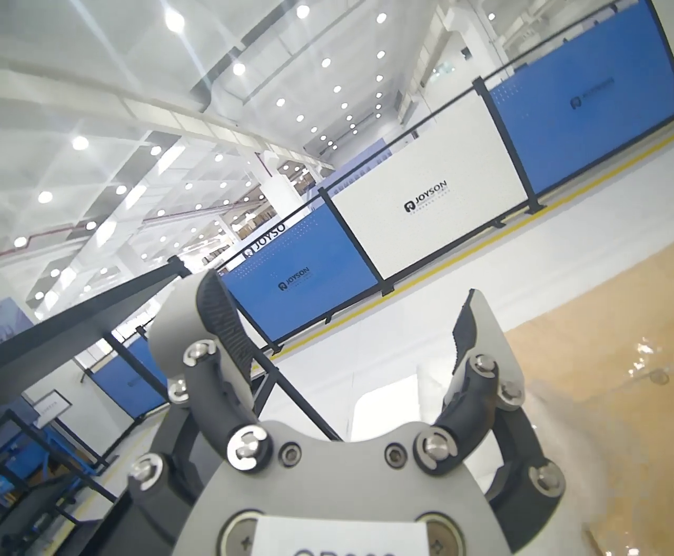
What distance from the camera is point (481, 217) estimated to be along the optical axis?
215.5 centimetres

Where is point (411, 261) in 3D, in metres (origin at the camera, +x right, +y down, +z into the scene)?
(0.642, -0.159, 2.384)

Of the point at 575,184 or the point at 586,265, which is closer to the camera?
the point at 586,265

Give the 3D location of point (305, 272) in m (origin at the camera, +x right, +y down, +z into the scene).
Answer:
(-0.375, -0.058, 2.513)

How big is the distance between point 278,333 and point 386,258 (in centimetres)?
144.4

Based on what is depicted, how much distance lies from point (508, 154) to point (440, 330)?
1.524 metres

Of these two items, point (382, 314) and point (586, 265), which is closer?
point (586, 265)

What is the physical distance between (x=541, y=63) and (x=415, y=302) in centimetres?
199.0

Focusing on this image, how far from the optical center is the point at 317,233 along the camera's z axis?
2.350 meters

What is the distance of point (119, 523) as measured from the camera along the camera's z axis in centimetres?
44.8

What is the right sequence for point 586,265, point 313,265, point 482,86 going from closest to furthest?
point 586,265 < point 482,86 < point 313,265

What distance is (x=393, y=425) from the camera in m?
0.464

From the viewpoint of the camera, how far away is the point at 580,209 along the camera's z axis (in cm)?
172.8

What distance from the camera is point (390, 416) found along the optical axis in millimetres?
482

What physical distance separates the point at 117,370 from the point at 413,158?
4.096m

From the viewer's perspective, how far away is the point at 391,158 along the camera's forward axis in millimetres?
2037

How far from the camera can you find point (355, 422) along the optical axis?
521 millimetres

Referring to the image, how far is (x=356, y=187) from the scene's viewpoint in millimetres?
2157

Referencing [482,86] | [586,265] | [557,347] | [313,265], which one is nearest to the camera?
[557,347]

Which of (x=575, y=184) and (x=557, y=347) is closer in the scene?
(x=557, y=347)

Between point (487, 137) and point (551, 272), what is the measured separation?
117.3 centimetres

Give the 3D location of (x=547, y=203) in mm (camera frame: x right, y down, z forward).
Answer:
(1748, -642, 2081)

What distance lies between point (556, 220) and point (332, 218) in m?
1.746
